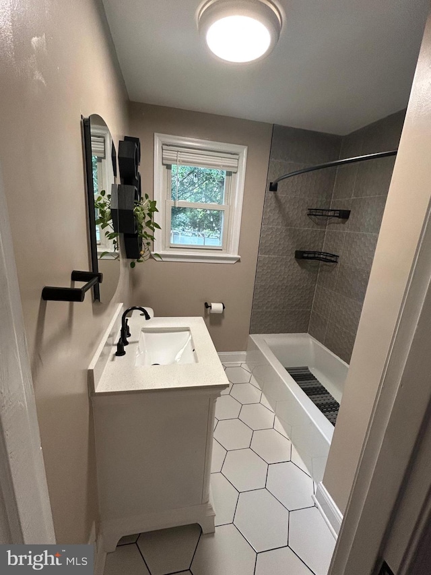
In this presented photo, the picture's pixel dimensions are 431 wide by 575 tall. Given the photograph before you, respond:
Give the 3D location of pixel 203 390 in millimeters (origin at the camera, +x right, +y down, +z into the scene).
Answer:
(-52, 451, 1049)

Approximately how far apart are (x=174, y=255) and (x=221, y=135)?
1.12 m

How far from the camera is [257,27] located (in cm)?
107

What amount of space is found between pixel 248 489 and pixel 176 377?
3.06ft

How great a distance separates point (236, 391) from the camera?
226 cm

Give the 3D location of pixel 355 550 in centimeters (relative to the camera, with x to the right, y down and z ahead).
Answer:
(27, 51, 47)

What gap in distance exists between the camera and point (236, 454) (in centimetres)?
163

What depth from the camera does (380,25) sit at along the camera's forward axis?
1084 millimetres

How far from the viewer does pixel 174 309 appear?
7.89 ft

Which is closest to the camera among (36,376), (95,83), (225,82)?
(36,376)

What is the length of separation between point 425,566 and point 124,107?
7.75ft

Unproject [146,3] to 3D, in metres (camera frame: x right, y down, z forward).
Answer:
(-0.30, -1.23, 1.04)

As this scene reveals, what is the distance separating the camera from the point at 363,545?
17.7 inches

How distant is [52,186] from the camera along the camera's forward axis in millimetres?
588

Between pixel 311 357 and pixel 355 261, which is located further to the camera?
pixel 311 357

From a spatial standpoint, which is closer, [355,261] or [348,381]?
[348,381]

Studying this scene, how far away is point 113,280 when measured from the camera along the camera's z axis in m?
1.31

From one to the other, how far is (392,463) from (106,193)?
130cm

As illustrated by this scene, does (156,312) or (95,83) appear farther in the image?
(156,312)

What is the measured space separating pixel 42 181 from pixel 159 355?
1222mm

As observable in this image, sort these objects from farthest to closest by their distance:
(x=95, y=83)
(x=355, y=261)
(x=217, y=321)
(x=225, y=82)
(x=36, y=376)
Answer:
(x=217, y=321), (x=355, y=261), (x=225, y=82), (x=95, y=83), (x=36, y=376)

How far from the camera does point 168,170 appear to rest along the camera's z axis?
6.99 ft

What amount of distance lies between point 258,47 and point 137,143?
0.89 metres
